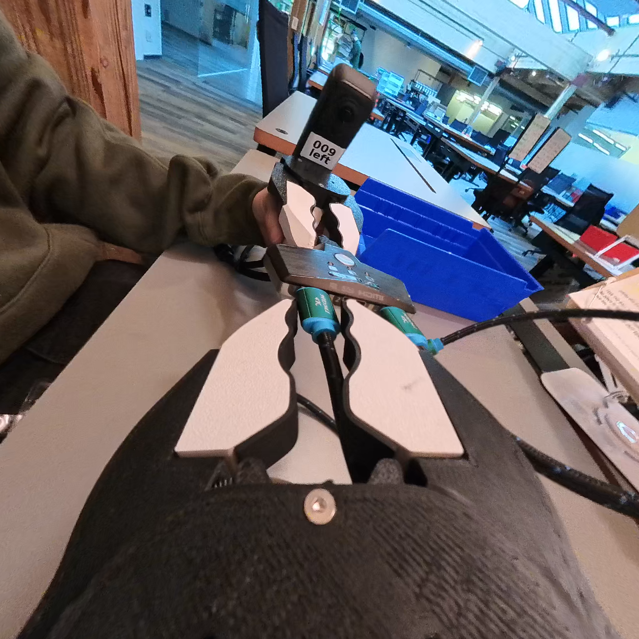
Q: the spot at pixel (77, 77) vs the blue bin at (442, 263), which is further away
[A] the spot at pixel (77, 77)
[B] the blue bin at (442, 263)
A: A
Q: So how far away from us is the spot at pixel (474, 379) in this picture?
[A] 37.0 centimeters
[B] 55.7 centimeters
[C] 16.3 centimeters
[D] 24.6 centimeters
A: A
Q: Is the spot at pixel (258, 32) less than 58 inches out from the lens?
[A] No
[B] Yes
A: B
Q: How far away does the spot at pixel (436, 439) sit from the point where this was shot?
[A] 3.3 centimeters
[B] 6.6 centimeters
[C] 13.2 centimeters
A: B
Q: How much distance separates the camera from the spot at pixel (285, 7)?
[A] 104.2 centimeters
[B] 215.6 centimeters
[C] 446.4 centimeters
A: C
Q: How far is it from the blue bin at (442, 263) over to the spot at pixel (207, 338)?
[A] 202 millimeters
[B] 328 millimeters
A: B
